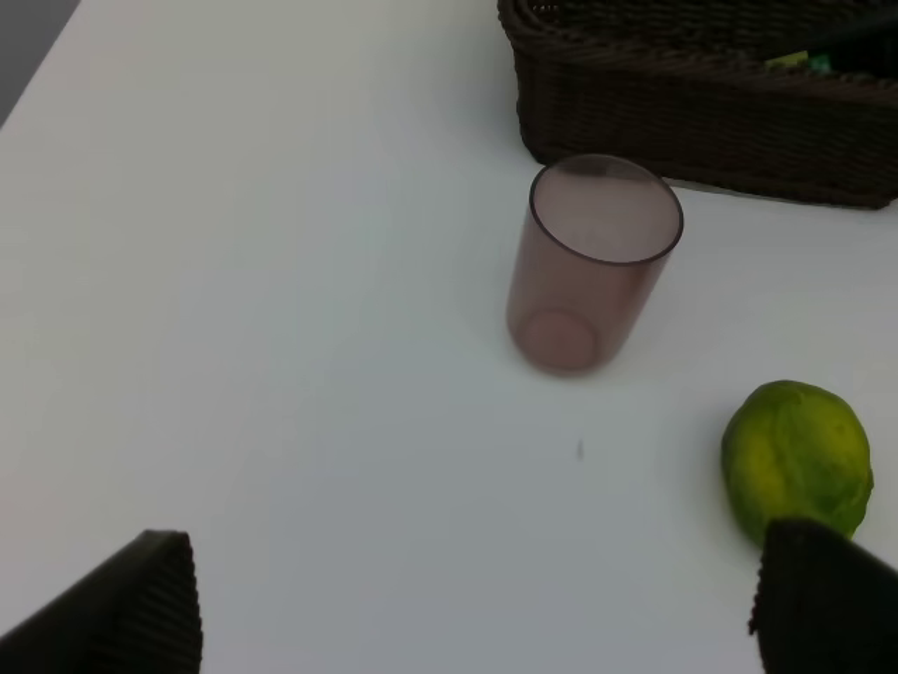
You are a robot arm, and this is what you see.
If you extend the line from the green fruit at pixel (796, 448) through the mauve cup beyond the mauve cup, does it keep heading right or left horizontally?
left
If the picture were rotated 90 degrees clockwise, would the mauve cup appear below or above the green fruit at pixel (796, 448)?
above
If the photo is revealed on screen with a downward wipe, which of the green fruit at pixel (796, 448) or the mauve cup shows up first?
the mauve cup
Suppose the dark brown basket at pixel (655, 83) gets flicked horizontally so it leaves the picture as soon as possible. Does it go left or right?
right
